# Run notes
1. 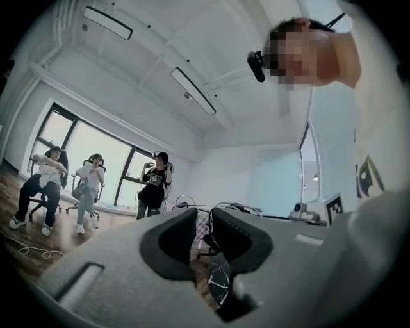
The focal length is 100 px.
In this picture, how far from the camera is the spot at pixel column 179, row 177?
The z-distance from the camera to the spot at pixel column 179, row 177 is 3.2m.

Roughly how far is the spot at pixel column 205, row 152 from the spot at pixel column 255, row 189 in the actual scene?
Between the spot at pixel column 205, row 152 and the spot at pixel column 255, row 189, the distance is 2.0m.

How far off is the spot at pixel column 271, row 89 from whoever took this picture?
The distance between the lens and the spot at pixel column 271, row 89 is 1.5m.

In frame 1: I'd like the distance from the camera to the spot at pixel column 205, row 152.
From the lens, the spot at pixel column 205, row 152 is about 3.4m away.

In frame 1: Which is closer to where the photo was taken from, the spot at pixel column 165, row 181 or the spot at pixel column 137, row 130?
For the spot at pixel column 165, row 181 versus the spot at pixel column 137, row 130, closer to the camera is the spot at pixel column 165, row 181.

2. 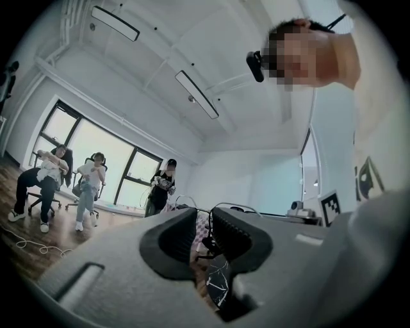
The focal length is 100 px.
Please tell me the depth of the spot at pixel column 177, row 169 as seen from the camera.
The distance between the camera and the spot at pixel column 177, row 169 comes out to 3.2m.

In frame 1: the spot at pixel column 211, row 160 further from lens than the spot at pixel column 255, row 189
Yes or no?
Yes

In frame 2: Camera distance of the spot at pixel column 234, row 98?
In camera coordinates, the spot at pixel column 234, row 98 has a depth of 2.1m.

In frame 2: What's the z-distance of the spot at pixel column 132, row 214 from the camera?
The distance between the camera and the spot at pixel column 132, row 214 comes out to 2.1m.

